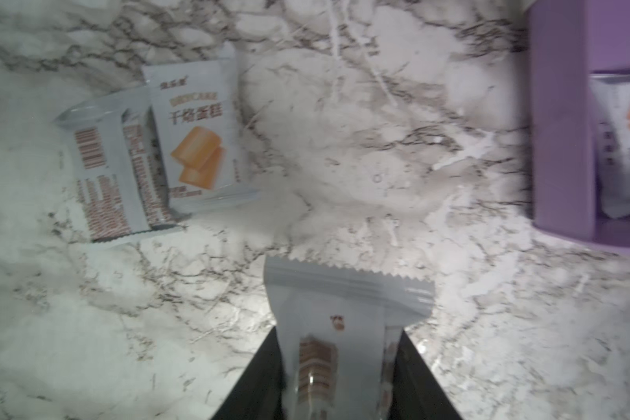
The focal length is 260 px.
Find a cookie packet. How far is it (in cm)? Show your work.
Location: (115, 168)
Endpoints: (98, 98), (136, 234)
Apparent size = √((136 − 98)² + (234 − 98)²) = 141 px
Physical size ≈ 7.3 cm
Depth = focal length × physical size / apparent size = 260 × 7.3 / 141 = 13.5 cm
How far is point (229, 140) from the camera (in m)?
0.149
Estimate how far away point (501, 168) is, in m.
0.179
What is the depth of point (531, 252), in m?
0.183
